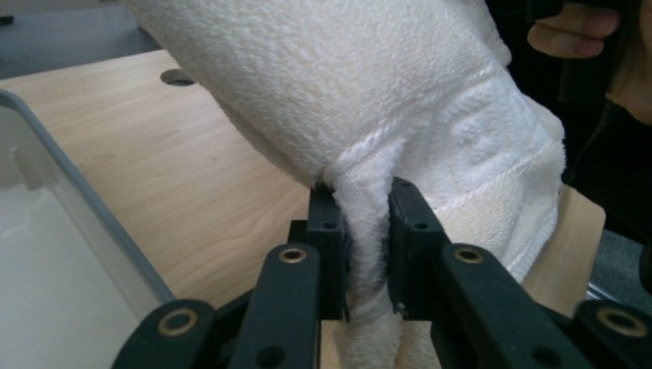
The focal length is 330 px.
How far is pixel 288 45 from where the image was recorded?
0.255ft

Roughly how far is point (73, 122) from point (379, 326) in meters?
0.397

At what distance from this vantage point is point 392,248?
8.6 cm

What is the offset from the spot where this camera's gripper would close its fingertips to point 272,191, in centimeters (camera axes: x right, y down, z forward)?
(-6.2, -0.1, 21.4)

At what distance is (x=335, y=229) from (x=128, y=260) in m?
0.137

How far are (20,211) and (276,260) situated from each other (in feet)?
0.983

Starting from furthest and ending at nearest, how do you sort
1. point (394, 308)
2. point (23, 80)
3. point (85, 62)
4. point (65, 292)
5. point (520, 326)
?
point (85, 62) > point (23, 80) > point (65, 292) > point (394, 308) > point (520, 326)

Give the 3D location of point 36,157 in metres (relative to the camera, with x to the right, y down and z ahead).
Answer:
(-0.224, -0.021, 0.255)

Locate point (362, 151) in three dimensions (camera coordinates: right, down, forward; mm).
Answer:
(9, -9, 87)

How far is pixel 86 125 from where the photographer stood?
350 mm

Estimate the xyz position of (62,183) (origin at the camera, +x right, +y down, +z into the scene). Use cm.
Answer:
(-18.2, -0.1, 22.8)

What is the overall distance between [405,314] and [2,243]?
0.300 m

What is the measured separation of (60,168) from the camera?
201 mm

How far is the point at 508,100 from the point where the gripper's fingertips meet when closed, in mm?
80

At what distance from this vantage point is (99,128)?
0.350m

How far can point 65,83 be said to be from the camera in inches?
15.57

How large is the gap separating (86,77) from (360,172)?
1.523ft

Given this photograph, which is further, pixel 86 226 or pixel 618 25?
pixel 86 226

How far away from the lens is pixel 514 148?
12.6cm

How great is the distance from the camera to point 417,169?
0.364 feet

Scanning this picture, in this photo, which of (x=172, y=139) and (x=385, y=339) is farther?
(x=172, y=139)

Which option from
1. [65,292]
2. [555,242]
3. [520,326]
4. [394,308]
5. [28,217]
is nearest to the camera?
[520,326]

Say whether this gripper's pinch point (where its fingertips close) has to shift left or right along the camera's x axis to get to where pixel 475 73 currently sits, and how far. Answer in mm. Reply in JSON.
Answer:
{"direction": "right", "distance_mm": 41}

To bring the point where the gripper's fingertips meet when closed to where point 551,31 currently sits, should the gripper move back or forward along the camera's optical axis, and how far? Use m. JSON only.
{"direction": "forward", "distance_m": 0.081}

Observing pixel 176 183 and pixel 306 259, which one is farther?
pixel 176 183

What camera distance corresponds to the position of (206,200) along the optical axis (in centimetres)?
30.6
